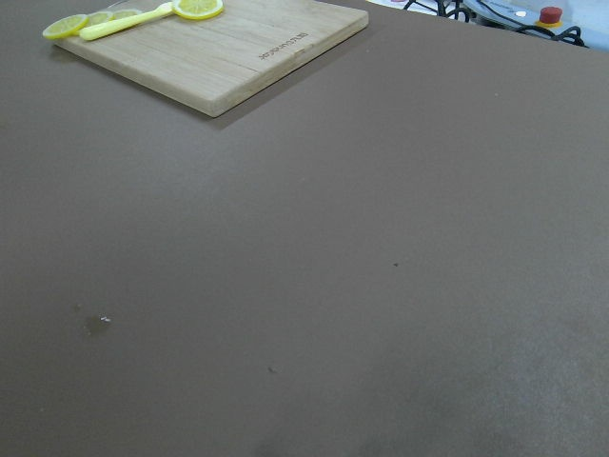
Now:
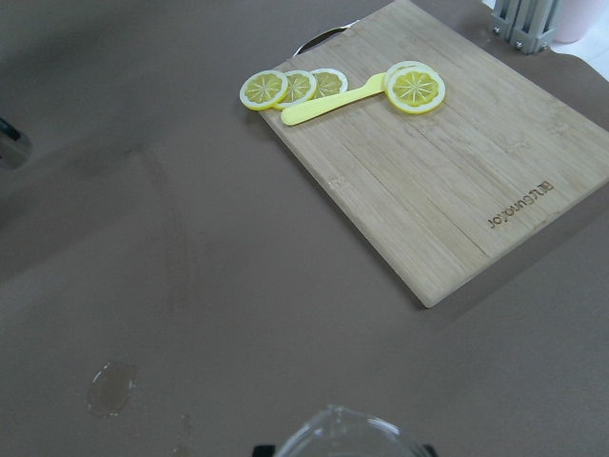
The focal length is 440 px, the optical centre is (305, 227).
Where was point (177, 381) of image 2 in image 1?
out of view
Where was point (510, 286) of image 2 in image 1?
[283, 94]
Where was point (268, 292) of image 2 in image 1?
[62, 139]
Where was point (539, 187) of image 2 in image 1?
[297, 36]
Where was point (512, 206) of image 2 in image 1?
[277, 47]
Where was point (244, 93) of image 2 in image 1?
[46, 31]
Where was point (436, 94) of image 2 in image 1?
[215, 6]
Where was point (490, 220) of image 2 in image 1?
[260, 56]
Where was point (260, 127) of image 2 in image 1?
[63, 55]
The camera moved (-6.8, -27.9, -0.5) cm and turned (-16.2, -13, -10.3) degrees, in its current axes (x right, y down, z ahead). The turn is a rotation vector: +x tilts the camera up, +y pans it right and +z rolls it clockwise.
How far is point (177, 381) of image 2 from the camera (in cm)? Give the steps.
In image 1: out of view, so can't triangulate
Estimated depth ≈ 36.7 cm
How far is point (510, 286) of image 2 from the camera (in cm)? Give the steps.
In image 1: (283, 94)
Lens distortion: small
Without the rotation = (283, 94) rotated by (16.2, 13, 10.3) degrees = (429, -56)
Shift in y = -56 − 286 = -342 px
Pixels from centre = -56 − 227 = -283 px
Depth = (focal length × move down − pixels from centre × move ahead) / shift = (440 × (-27.9) − (-283) × (-0.5)) / (-342) = (-12276 − 141.5) / (-342) = -12417.5 / (-342) = 36.3 cm
